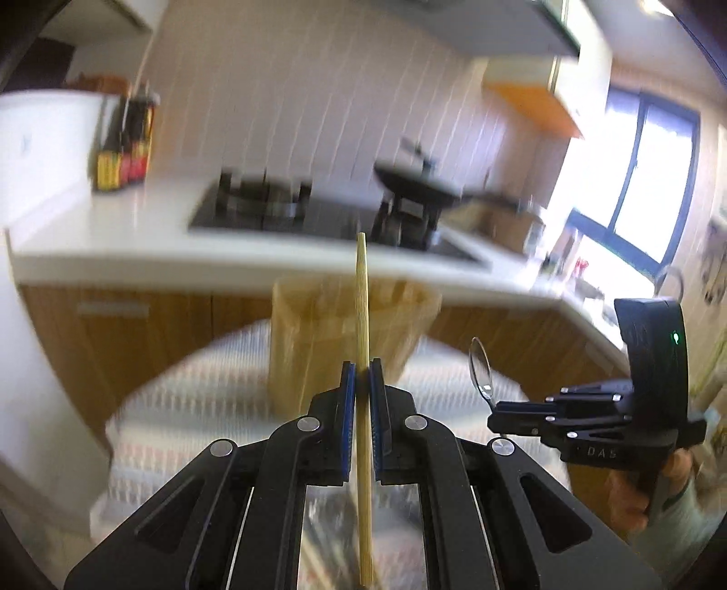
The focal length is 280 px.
[request] Please tell me the depth of pixel x=597, y=376 as seen from the camera. I need it in centimeters.
[reply] Around 67.6 centimetres
[request] How far is pixel x=597, y=376 from the black hob at x=272, y=213 (centimeters)?
[reply] Around 108.9 centimetres
[request] Measure how far pixel x=405, y=117 and the patterned tablecloth at x=204, y=400 are from each other. I need it in centimeters.
[reply] Around 106.2 centimetres
[request] Need the closer of the dark pan at x=418, y=186 and the black hob at x=272, y=213 to the camera.
[reply] The black hob
[request] Is it pixel x=246, y=217 or the patterned tablecloth at x=204, y=400 that's closer to the camera?
[reply] The patterned tablecloth at x=204, y=400
[request] Measure how far the white kitchen counter at x=136, y=218 and the dark pan at x=418, y=186 are from each other. I need it in centimeters.
[reply] Around 64.0 centimetres
